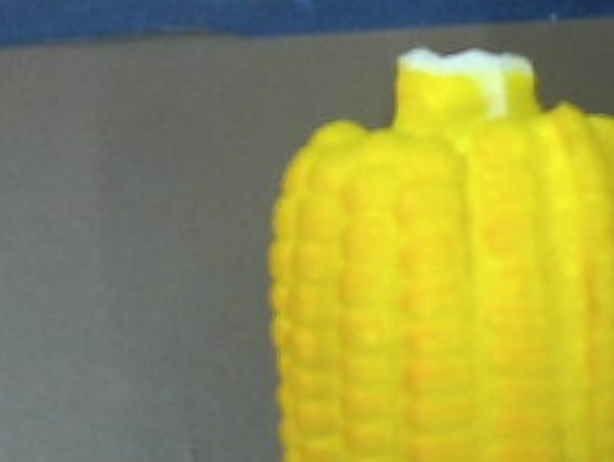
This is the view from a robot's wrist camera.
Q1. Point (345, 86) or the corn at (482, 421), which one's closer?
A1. corn at (482, 421)

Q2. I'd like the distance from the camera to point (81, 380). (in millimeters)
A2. 158

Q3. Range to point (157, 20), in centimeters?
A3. 15.3

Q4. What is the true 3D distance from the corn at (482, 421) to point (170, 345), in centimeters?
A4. 6.2

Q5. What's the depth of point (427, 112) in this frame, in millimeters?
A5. 118

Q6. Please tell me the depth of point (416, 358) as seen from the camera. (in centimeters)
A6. 10.9

